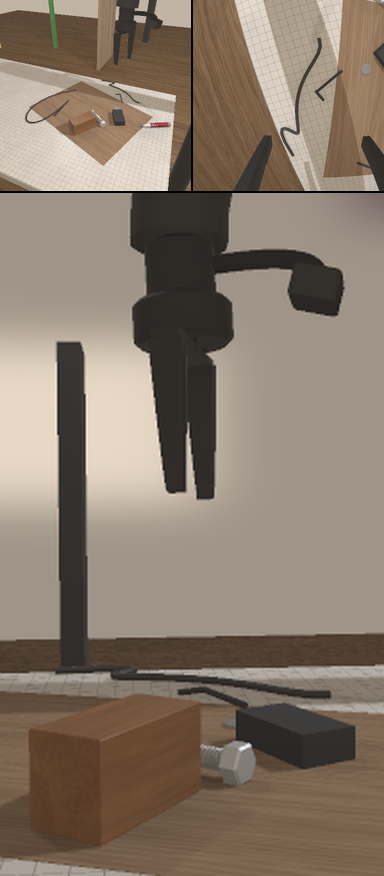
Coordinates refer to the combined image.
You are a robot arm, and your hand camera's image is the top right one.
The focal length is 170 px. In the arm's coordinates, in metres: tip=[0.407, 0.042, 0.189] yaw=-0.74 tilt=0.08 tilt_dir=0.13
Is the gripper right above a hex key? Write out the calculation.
Hex key: pixel (326, 84)
Going straight down, the gripper lands at: (309, 97)
Offset right in the picture ≈ 0.027 m
Offset up in the picture ≈ 0.025 m
Picture right, in the arm's axes = (cos(yaw), sin(yaw)) = (cos(-0.74), sin(-0.74)) = (0.738, -0.674)
Picture up, in the arm's axes = (-sin(yaw), cos(yaw)) = (0.674, 0.738)
Move = offset right * picture right + offset up * picture up = 0.027 * (0.738, -0.674) + 0.025 * (0.674, 0.738) = (0.037, 0.000) m
Target = tip + move = (0.407, 0.042) + (0.037, 0.000) = (0.444, 0.042) m
Length of the move = sqrt(0.037^2 + 0.000^2) = 0.037 m
Lined up (within 0.02 m)? 0.037 >= 0.02, so no
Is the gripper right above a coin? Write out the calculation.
Coin: pixel (365, 68)
Going straight down, the gripper lands at: (309, 97)
Offset right in the picture ≈ 0.099 m
Offset up in the picture ≈ 0.054 m
Picture right, in the arm's axes = (cos(yaw), sin(yaw)) = (cos(-0.74), sin(-0.74)) = (0.738, -0.674)
Picture up, in the arm's axes = (-sin(yaw), cos(yaw)) = (0.674, 0.738)
Move = offset right * picture right + offset up * picture up = 0.099 * (0.738, -0.674) + 0.054 * (0.674, 0.738) = (0.109, -0.027) m
Target = tip + move = (0.407, 0.042) + (0.109, -0.027) = (0.516, 0.015) m
Length of the move = sqrt(0.109^2 + (-0.027)^2) = 0.112 m
Lined up (within 0.02 m)? 0.112 >= 0.02, so no
